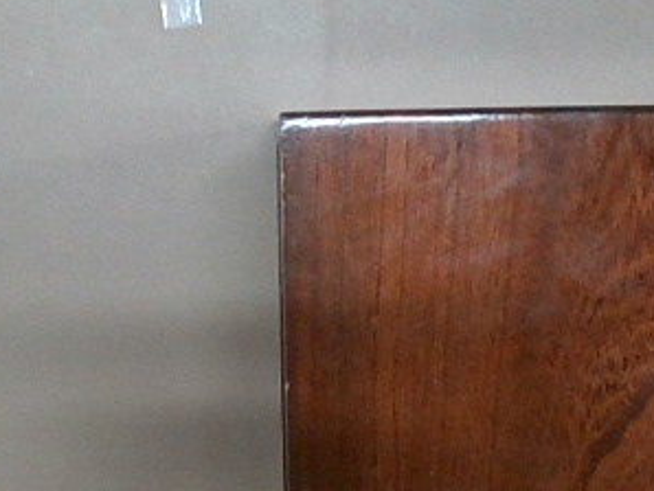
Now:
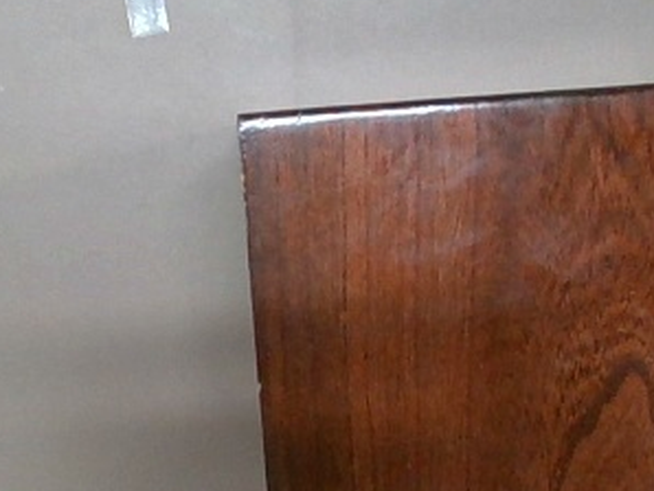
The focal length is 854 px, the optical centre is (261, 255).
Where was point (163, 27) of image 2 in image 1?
[196, 20]
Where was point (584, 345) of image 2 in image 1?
[613, 361]
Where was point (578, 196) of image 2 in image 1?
[616, 212]
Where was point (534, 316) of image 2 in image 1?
[565, 330]
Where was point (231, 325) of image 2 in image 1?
[250, 321]
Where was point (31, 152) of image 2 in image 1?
[57, 138]
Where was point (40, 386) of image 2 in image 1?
[54, 373]
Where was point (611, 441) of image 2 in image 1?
[634, 459]
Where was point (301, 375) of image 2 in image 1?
[329, 377]
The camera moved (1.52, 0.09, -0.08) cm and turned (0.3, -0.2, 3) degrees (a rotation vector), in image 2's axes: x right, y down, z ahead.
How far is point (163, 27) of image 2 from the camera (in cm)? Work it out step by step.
In image 1: (196, 20)
Lens distortion: small
With the camera's turn undone = (196, 20) rotated by (-0.3, 0.2, -3) degrees = (187, 29)
Disparity in x = 187 - 163 = 24 px
Pixels from centre = 187 - 261 = -74 px
Depth = (focal length * move right - pixels from centre * move ahead) / disparity = (854 * 1.52 - (-74) * (-0.08)) / 24 = (1298.08 - 5.92) / 24 = 1292.16 / 24 = 53.8 cm
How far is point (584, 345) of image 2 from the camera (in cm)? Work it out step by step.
In image 1: (613, 361)
Lens distortion: small
With the camera's turn undone = (613, 361) rotated by (-0.3, 0.2, -3) degrees = (622, 347)
Disparity in x = 622 - 584 = 38 px
Pixels from centre = 622 - 261 = 361 px
Depth = (focal length * move right - pixels from centre * move ahead) / disparity = (854 * 1.52 - 361 * (-0.08)) / 38 = (1298.08 - (-28.88)) / 38 = 1326.96 / 38 = 34.9 cm
